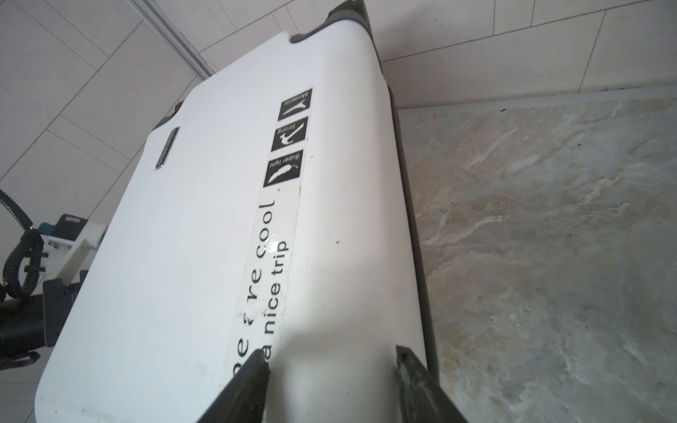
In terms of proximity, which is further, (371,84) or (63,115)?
(63,115)

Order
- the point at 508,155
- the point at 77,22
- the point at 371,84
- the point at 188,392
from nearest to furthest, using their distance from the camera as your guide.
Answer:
the point at 188,392 < the point at 371,84 < the point at 508,155 < the point at 77,22

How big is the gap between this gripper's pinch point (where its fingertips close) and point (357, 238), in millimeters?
49

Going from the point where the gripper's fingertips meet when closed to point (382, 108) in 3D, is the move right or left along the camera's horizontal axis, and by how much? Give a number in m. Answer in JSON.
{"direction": "right", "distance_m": 0.036}

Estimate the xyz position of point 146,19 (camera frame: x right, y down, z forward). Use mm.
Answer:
(-404, -442, 536)

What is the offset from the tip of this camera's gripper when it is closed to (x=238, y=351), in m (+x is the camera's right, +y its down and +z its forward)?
(-0.036, -0.002, 0.006)

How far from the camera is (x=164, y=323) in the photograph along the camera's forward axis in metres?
0.14

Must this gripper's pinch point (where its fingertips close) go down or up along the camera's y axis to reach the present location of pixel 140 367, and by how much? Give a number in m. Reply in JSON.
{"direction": "down", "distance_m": 0.024}

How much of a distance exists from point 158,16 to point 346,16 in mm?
613

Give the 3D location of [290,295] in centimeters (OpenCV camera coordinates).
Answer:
(-1.5, 2.6, 9.8)

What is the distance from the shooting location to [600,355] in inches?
7.62

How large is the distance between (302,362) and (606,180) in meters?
0.35

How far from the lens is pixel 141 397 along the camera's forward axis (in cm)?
12.5

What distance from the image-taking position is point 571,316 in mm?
212

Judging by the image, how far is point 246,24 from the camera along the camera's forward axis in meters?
0.46

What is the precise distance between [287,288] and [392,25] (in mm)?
403

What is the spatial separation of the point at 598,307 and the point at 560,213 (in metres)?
0.09

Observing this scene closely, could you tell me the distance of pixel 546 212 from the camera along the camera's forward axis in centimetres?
25.6

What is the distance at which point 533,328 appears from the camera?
221 millimetres

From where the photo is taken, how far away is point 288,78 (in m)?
0.17

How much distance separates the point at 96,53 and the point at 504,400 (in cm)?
85.4

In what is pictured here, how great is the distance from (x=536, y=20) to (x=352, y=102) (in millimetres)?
307

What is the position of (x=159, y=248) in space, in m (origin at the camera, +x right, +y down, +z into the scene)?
(-0.123, 0.014, 0.175)

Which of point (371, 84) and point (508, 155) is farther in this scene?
point (508, 155)

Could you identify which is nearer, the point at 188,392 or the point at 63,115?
the point at 188,392

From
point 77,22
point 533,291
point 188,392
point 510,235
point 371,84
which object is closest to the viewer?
point 188,392

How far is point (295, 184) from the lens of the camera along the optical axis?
0.409 ft
